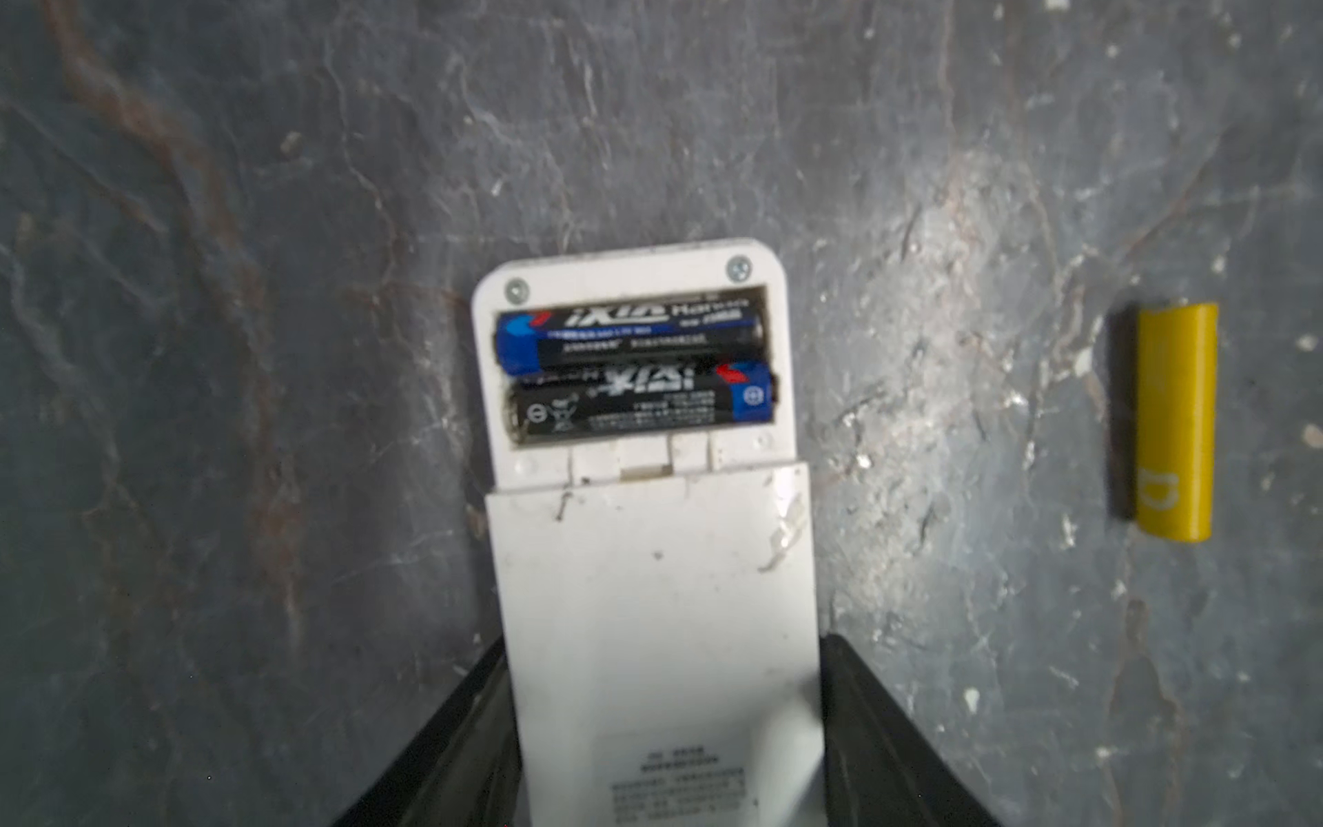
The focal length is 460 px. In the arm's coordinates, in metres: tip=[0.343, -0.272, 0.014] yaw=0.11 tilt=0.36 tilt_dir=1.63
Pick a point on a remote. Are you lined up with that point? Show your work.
Remote: pixel (644, 572)
Going straight down, the gripper lands at: (666, 667)
Error right in the image ≈ -0.004 m
Error up in the image ≈ 0.026 m
Image right, in the arm's axes = (cos(yaw), sin(yaw)) = (cos(0.11), sin(0.11)) = (0.994, 0.110)
Image up, in the arm's axes = (-sin(yaw), cos(yaw)) = (-0.110, 0.994)
Move = error right · image right + error up · image up = -0.004 · (0.994, 0.110) + 0.026 · (-0.110, 0.994) = (-0.007, 0.025) m
New position = tip + move = (0.343, -0.272) + (-0.007, 0.025) = (0.336, -0.247) m
Distance to move = √((-0.007)² + 0.025²) = 0.026 m
Lined up (within 0.02 m)? 0.026 ≥ 0.02, so no
